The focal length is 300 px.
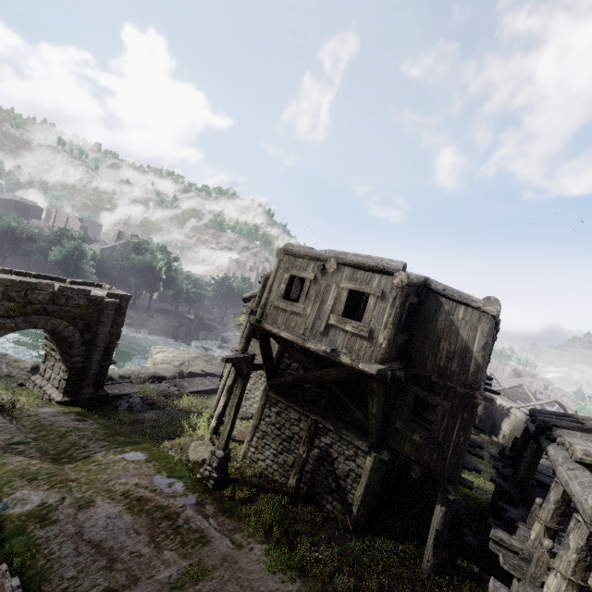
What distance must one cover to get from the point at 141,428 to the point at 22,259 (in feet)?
176

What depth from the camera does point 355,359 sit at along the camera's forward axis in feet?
27.9

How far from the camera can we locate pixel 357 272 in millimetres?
9156

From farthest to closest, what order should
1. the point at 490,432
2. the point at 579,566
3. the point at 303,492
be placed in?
the point at 490,432 > the point at 303,492 > the point at 579,566

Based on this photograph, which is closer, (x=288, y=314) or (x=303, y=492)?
(x=288, y=314)

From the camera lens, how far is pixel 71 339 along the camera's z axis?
547 inches

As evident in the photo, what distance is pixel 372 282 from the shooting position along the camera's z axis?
884cm

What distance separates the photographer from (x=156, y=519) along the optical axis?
26.4ft

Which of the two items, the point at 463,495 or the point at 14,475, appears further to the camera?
the point at 463,495

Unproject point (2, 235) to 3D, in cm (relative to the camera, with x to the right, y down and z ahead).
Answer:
(-3780, -780, 3809)

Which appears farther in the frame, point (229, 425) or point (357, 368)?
point (229, 425)

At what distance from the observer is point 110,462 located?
9.99 metres

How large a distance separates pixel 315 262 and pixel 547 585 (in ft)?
28.7

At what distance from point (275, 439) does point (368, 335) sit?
6.52 meters

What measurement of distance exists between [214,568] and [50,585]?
128 inches

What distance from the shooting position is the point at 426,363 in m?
9.66

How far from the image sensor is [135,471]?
982 cm

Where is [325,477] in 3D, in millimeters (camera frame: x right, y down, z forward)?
(1037, 6472, 10539)

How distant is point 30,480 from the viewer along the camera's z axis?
841 centimetres

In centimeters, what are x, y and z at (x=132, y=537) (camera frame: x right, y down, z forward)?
(-404, 598, 732)

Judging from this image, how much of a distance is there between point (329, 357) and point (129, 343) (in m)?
38.3

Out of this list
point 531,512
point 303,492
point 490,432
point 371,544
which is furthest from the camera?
point 490,432

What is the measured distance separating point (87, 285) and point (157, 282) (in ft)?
128
